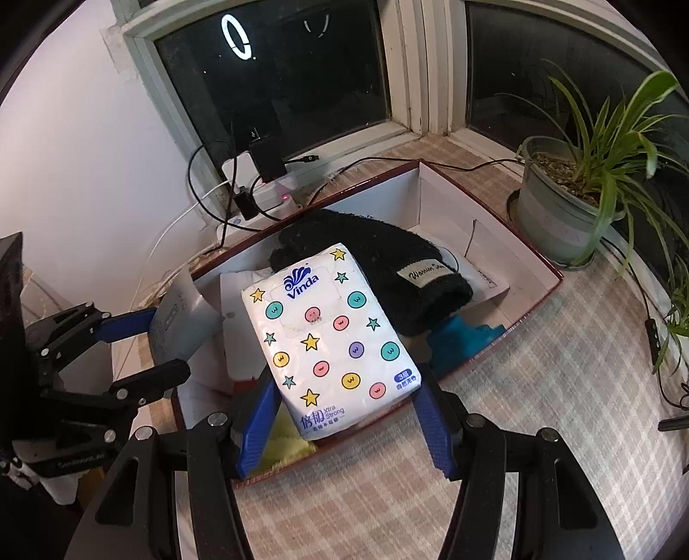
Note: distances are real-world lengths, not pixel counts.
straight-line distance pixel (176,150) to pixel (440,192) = 322mm.
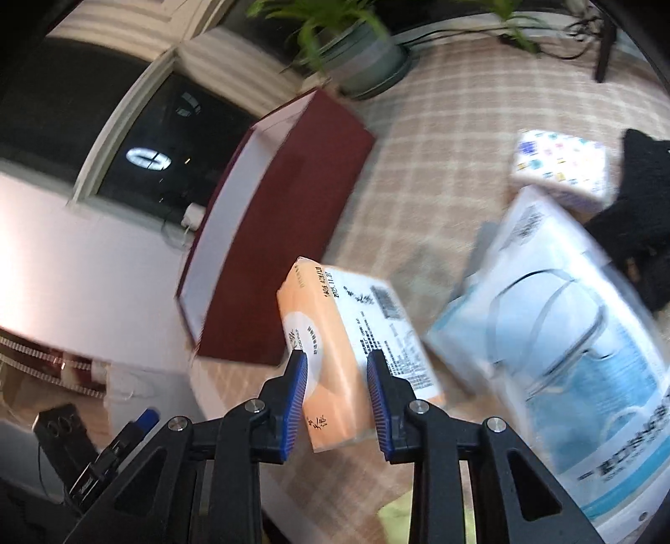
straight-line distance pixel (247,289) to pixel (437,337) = 177mm.
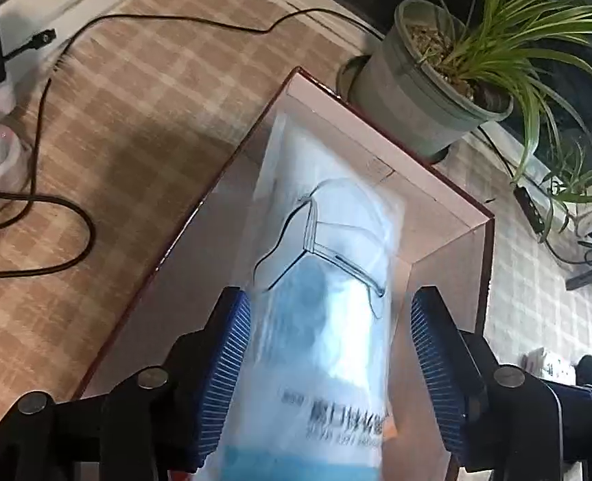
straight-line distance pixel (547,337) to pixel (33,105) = 557mm.
